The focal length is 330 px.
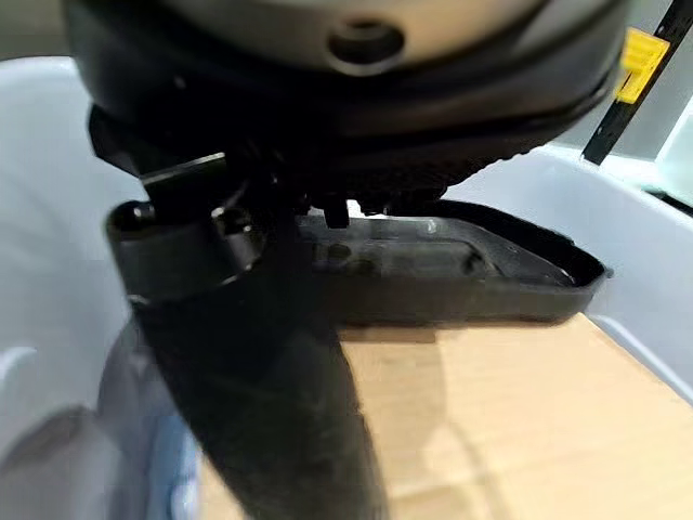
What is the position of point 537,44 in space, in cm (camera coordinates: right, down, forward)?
(2.6, -3.1, 4.4)

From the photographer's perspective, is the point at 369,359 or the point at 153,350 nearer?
the point at 153,350

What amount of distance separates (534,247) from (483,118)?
201 millimetres

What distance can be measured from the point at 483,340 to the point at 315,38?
156 mm

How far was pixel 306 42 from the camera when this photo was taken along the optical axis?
0.04 meters

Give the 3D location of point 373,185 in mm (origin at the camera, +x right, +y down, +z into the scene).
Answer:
(6, -18, 68)

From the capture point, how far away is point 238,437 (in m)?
0.07

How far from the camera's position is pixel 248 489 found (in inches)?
2.93

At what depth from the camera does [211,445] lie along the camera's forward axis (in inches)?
2.68

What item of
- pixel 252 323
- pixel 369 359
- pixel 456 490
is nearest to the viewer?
pixel 252 323

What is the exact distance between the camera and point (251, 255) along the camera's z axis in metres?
0.06

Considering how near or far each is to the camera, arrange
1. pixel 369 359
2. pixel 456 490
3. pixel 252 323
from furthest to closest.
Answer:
pixel 369 359 → pixel 456 490 → pixel 252 323

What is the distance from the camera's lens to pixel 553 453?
126mm

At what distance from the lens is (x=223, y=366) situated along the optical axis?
61mm

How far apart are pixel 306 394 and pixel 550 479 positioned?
11.0 centimetres

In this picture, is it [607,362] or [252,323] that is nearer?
[252,323]

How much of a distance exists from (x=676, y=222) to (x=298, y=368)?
243mm

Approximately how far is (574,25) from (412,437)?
0.13 meters

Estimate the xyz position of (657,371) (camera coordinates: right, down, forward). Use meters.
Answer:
(0.179, 0.058, 0.184)

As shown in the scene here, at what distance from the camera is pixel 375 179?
0.07 m

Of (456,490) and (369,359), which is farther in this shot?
(369,359)

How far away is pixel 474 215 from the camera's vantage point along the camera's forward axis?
247 millimetres

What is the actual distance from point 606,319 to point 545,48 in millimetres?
230
